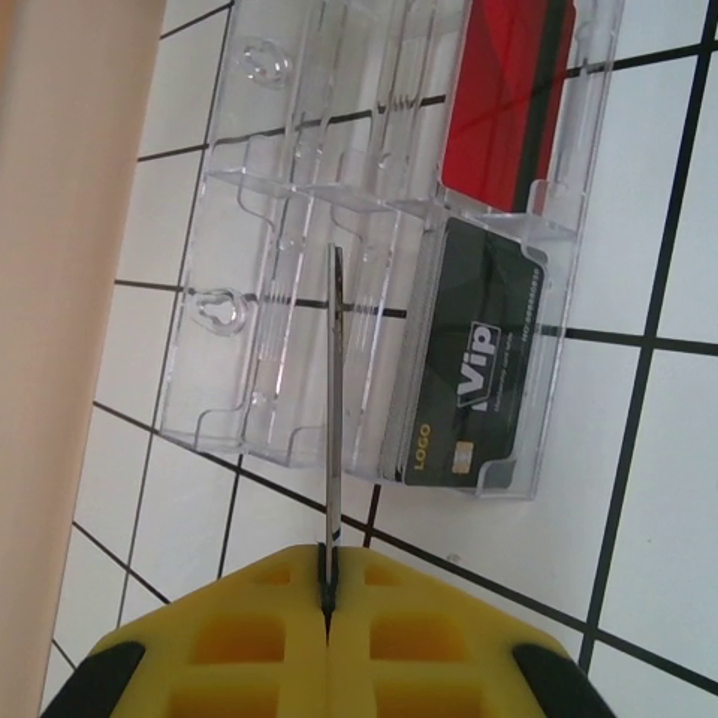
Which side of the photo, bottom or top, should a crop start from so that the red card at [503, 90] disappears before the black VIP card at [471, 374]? Top
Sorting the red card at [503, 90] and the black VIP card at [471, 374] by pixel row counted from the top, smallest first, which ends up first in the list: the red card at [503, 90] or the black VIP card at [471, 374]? The red card
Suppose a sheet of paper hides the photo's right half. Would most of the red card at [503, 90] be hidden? Yes
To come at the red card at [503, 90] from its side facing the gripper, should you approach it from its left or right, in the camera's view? Left
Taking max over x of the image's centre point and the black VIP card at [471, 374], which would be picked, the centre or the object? The object
